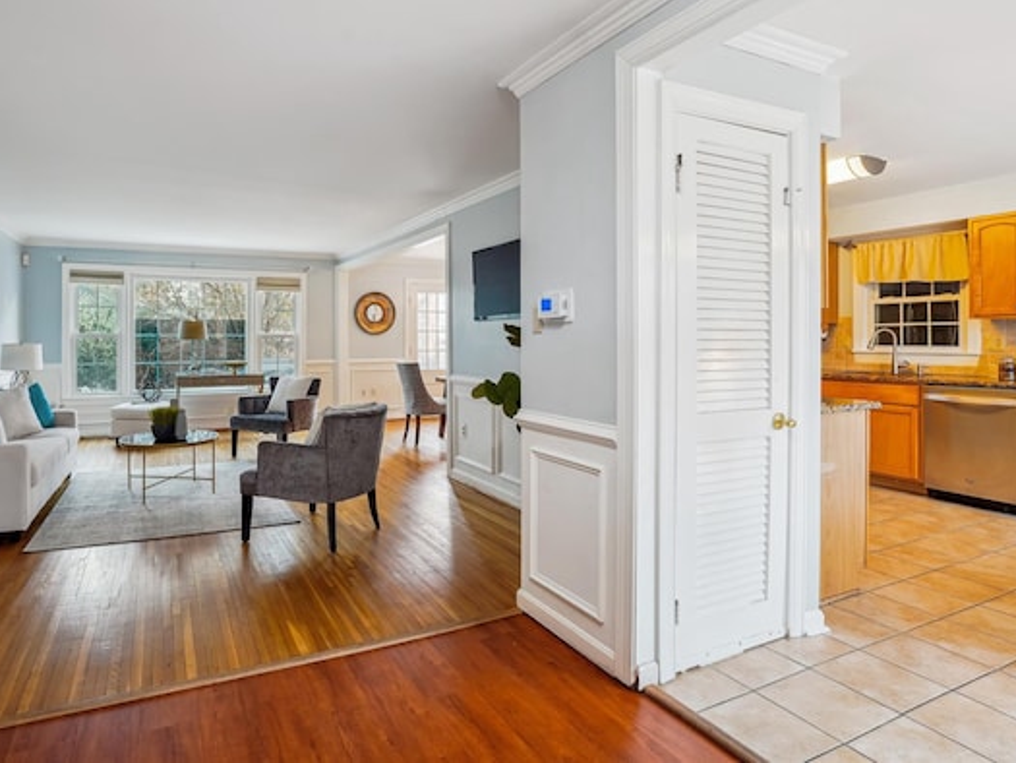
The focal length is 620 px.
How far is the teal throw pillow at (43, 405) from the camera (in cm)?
526.6
